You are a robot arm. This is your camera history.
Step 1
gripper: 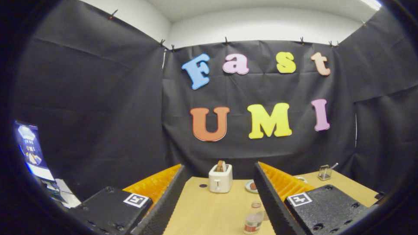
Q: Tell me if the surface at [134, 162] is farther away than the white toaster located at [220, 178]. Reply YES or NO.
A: YES
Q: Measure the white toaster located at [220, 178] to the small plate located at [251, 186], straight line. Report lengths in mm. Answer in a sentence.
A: The distance separating the white toaster located at [220, 178] and the small plate located at [251, 186] is roughly 218 mm.
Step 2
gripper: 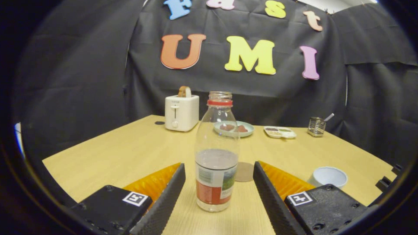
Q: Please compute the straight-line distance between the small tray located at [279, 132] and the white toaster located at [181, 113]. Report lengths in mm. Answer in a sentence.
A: Going straight from the small tray located at [279, 132] to the white toaster located at [181, 113] covers 490 mm.
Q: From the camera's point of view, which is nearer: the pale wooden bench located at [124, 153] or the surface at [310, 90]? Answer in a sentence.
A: For the pale wooden bench located at [124, 153] versus the surface at [310, 90], closer to the camera is the pale wooden bench located at [124, 153].
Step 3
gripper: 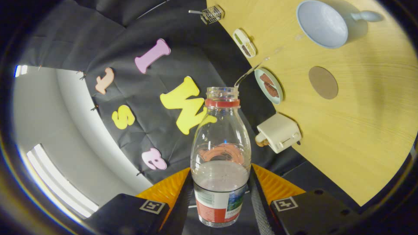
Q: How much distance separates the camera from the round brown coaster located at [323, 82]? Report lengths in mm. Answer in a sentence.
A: The round brown coaster located at [323, 82] has a depth from the camera of 274 mm.
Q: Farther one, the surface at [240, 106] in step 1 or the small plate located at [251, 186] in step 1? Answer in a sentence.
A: Of the surface at [240, 106] in step 1 and the small plate located at [251, 186] in step 1, the more remote from the camera is the surface at [240, 106] in step 1.
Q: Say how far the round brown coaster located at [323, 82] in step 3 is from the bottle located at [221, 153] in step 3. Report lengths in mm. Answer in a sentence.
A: A straight line from the round brown coaster located at [323, 82] in step 3 to the bottle located at [221, 153] in step 3 would be 363 mm long.
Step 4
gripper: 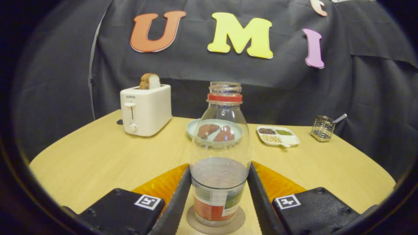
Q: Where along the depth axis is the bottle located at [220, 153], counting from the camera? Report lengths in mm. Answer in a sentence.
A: The image puts the bottle located at [220, 153] at a depth of 108 mm.
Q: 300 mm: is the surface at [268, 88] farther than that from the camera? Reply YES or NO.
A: YES
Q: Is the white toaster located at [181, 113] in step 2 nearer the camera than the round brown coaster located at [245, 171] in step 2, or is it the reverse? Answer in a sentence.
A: Checking the white toaster located at [181, 113] in step 2 against the round brown coaster located at [245, 171] in step 2, the one with less depth is the round brown coaster.
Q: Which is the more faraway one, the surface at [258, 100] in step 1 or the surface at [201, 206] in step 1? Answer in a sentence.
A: Of the two, the surface at [258, 100] in step 1 and the surface at [201, 206] in step 1, the farther is the surface at [258, 100] in step 1.
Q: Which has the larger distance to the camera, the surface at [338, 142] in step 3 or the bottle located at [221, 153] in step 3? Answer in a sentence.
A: Looking at the surface at [338, 142] in step 3 and the bottle located at [221, 153] in step 3, the one further back is the surface at [338, 142] in step 3.
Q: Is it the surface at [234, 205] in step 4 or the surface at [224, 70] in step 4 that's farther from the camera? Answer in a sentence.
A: Comparing how far the surface at [234, 205] in step 4 and the surface at [224, 70] in step 4 are from the camera, the farther is the surface at [224, 70] in step 4.
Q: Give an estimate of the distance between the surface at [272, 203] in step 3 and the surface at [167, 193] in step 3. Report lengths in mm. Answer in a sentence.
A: Measured in 3D, the distance from the surface at [272, 203] in step 3 to the surface at [167, 193] in step 3 is 77 mm.
